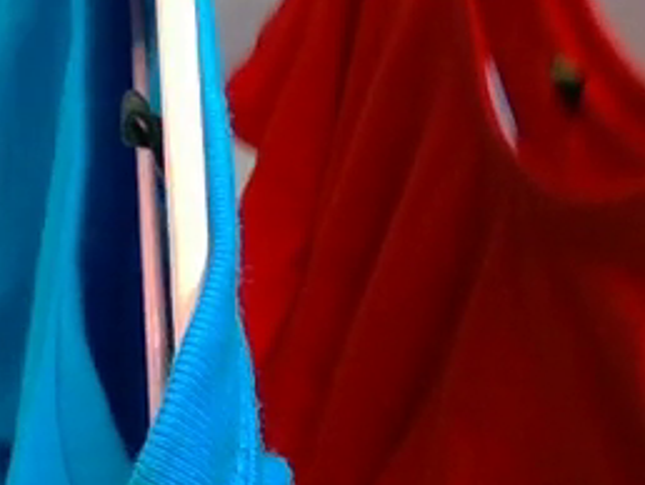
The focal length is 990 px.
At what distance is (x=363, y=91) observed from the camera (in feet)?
1.450

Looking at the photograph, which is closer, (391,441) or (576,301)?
(576,301)

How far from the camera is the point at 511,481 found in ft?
1.060

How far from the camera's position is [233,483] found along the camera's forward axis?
0.365ft

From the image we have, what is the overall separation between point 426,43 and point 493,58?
4.3 cm

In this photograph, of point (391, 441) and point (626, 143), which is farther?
point (391, 441)

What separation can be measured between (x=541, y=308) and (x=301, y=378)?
0.210 m

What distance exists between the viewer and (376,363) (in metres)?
0.424

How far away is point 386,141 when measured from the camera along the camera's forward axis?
413 millimetres

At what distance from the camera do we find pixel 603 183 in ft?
0.942

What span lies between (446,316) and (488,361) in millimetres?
37

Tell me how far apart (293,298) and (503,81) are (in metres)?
0.219

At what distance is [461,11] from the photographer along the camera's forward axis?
353mm

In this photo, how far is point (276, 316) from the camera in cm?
53.8

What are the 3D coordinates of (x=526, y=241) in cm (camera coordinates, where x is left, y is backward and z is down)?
(-6.3, -31.3, 0.0)

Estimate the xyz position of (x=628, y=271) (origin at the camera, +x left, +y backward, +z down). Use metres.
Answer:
(-0.080, -0.266, 0.008)
